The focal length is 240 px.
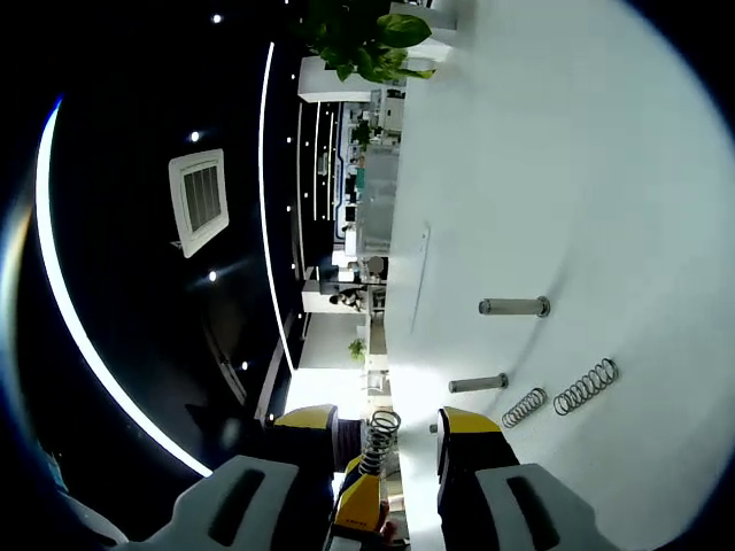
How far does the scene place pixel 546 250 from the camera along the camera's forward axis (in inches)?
5.42

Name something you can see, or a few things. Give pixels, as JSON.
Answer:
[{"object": "spring", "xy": [377, 436]}]

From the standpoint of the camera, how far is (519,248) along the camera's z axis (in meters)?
0.17

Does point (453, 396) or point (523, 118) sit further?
point (453, 396)

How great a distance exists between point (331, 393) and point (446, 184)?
431.7 centimetres

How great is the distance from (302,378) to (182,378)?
2.62 m

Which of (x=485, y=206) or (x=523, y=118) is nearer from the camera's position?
(x=523, y=118)

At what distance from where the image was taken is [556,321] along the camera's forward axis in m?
0.13

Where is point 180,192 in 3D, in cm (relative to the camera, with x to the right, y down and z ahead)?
(-156.1, -79.2, 132.0)

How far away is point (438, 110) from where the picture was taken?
348mm

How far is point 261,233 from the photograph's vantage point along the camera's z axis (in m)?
3.21

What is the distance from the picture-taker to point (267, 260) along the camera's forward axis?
327.8 cm

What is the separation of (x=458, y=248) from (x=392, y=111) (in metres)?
2.70

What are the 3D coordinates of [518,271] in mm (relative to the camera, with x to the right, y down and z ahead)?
(113, -17, 173)

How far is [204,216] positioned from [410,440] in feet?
7.50

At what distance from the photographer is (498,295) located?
0.673 feet

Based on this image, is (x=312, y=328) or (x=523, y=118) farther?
(x=312, y=328)

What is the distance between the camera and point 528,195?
5.96 inches
